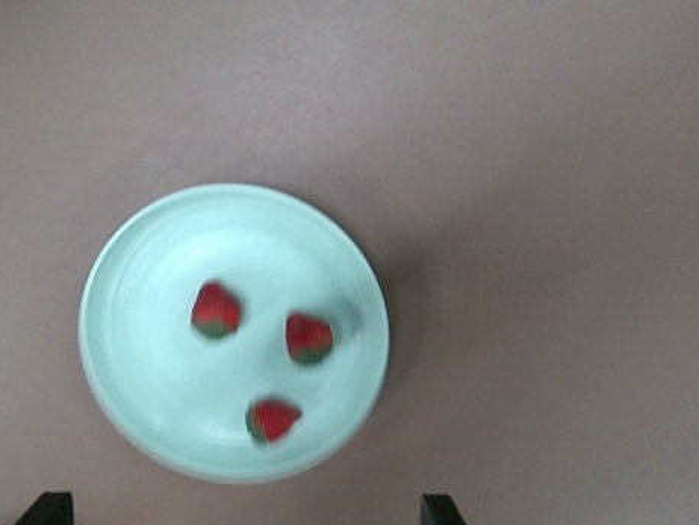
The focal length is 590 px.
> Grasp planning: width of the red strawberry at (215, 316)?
~2.9 centimeters
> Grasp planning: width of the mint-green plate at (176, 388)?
~19.5 centimeters
